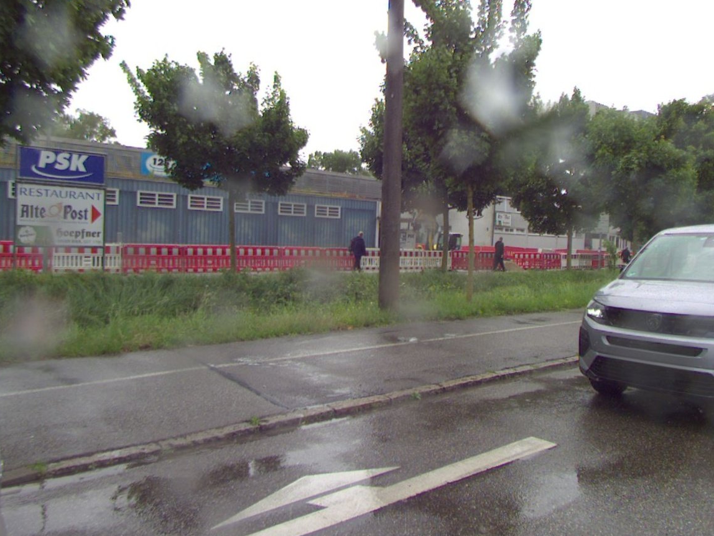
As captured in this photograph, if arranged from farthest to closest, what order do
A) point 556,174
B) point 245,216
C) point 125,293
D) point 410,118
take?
point 245,216, point 556,174, point 125,293, point 410,118

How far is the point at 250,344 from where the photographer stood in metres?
8.40

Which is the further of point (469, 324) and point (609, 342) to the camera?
point (469, 324)

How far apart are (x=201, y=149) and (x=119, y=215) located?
55.1 feet

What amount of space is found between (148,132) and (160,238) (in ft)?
56.0

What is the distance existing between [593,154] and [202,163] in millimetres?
12080

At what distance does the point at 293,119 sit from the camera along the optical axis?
19850 millimetres

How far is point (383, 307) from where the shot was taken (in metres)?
11.5

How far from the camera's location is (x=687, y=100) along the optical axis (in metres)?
36.6

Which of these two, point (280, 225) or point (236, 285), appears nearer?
point (236, 285)

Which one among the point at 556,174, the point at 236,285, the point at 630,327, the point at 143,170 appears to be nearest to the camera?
the point at 630,327

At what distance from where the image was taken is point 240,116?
16.8 m

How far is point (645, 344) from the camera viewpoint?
5.78m

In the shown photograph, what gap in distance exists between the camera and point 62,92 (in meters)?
7.92

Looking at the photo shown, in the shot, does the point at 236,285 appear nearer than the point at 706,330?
No

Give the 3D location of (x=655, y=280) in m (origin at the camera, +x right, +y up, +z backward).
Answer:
(2.90, -0.12, -6.10)

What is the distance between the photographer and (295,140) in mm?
18449

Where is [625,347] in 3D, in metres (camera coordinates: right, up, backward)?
(2.48, -0.70, -5.82)

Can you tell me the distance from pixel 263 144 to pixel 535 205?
18480 mm

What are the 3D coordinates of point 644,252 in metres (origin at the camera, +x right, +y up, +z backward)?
(3.16, 0.16, -6.91)

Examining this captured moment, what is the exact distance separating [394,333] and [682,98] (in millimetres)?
34463

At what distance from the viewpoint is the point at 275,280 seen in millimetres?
17655

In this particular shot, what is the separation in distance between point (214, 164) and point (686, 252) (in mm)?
13287
